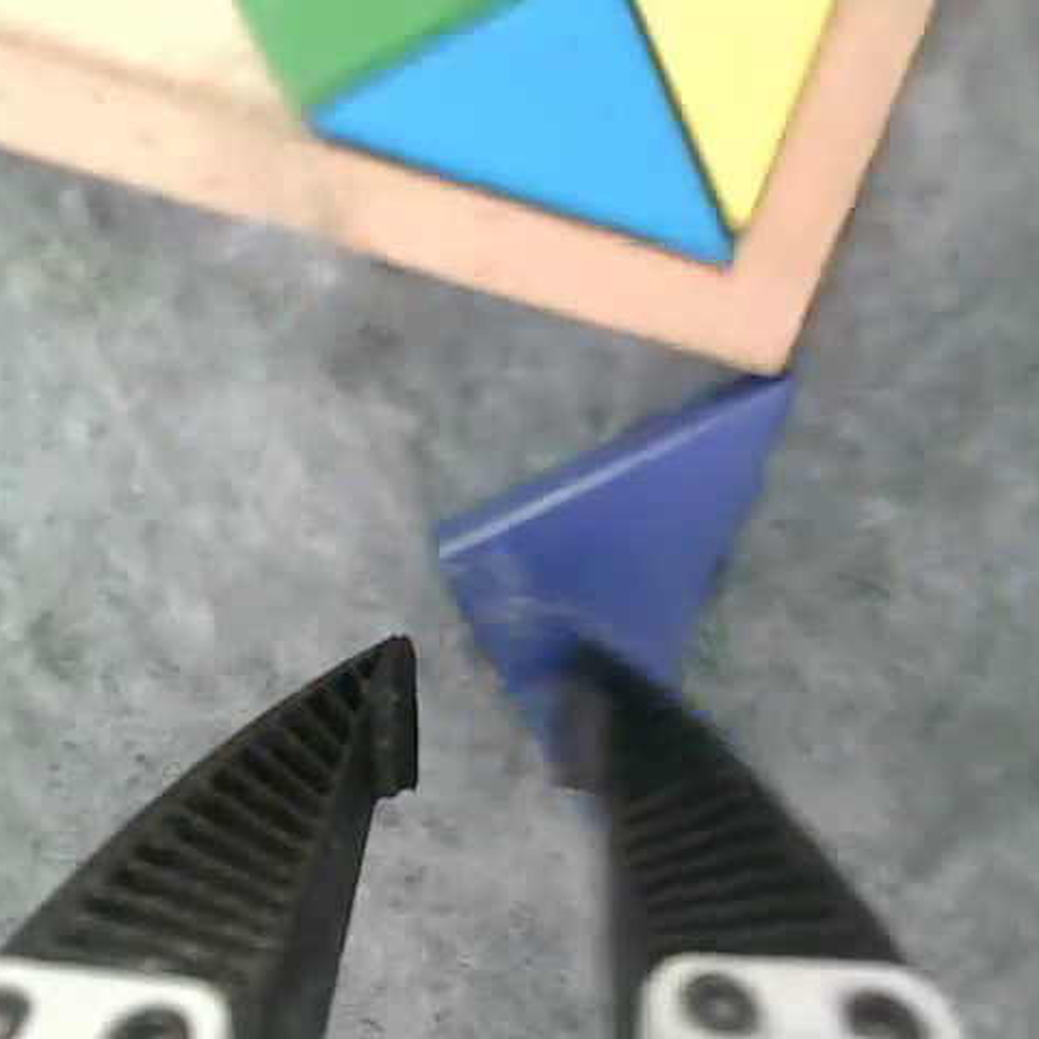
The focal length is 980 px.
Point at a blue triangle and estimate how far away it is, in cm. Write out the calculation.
Position in the image: (600, 553)
Edges: (602, 446), (692, 630)
Size in the image = √((692 - 602)² + (630 - 446)²) = 205 px
True size ≈ 2.7 cm
Depth = focal length · true size / size in the image = 980 · 2.7 / 205 = 12.9 cm
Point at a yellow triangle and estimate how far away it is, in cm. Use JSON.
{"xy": [737, 55], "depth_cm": 10.2}
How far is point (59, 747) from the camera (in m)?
0.140
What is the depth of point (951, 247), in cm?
11.8
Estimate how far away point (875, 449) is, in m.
0.127
